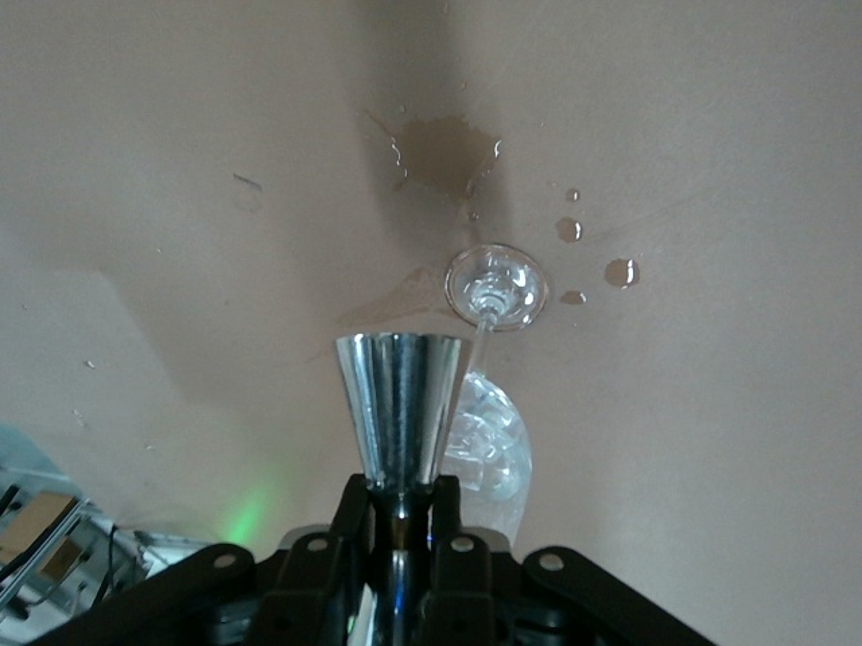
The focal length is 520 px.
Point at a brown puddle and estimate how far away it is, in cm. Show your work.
Pixel: (445, 154)
Edges: (432, 188), (434, 121)
Size in the image = √((434 - 432)² + (188 - 121)²) = 67 px
Actual size ≈ 3.9 cm
Distance from the camera = focal length · actual size / size in the image = 520 · 3.9 / 67 = 30.3 cm
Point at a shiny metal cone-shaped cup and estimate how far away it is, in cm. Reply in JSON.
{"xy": [402, 377], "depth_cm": 13.7}
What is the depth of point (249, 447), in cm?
56.4
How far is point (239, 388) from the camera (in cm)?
49.7
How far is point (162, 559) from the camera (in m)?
0.798
